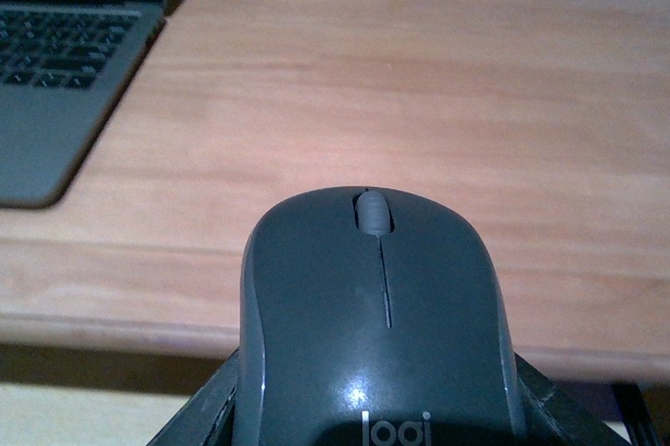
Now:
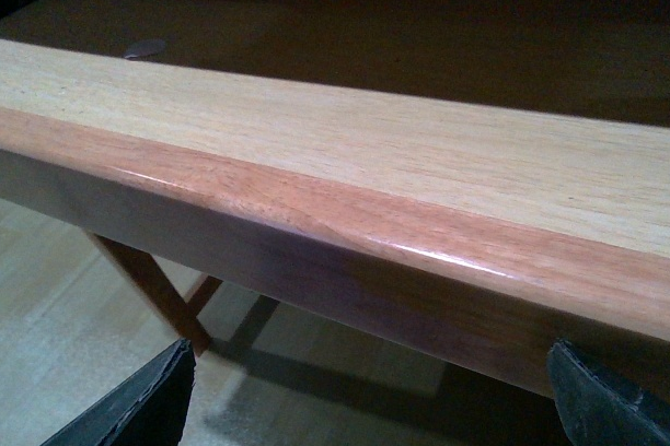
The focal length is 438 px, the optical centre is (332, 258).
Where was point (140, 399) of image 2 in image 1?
on the gripper
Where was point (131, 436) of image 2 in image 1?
on the gripper
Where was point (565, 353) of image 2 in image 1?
on the gripper
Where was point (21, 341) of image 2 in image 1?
out of view
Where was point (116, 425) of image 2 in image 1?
on the gripper
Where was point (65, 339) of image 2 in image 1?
out of view
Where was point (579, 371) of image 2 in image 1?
on the gripper
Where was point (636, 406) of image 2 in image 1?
on the gripper
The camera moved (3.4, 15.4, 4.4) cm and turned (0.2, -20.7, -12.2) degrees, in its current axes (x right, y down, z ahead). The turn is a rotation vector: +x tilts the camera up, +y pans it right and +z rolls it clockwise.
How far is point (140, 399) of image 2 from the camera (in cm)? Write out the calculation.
Same point in image 1: it moves with the camera, so can't triangulate
Depth by eye: about 7.7 cm
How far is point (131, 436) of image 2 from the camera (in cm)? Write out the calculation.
Same point in image 1: it moves with the camera, so can't triangulate
Depth by eye: about 7.5 cm
